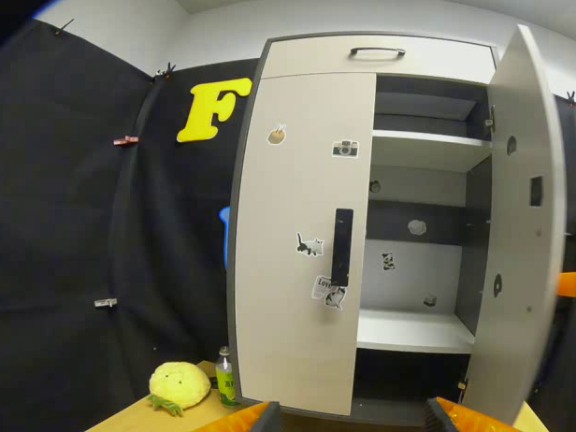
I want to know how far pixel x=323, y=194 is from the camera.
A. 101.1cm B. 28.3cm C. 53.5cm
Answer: C
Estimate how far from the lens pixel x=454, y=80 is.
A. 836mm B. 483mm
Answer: B
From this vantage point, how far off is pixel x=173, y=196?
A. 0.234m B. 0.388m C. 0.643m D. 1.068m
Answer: D
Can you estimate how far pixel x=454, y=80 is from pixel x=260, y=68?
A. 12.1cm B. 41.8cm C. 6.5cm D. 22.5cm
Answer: B
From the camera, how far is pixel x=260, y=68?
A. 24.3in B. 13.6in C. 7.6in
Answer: A
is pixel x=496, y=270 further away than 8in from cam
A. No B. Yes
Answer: B
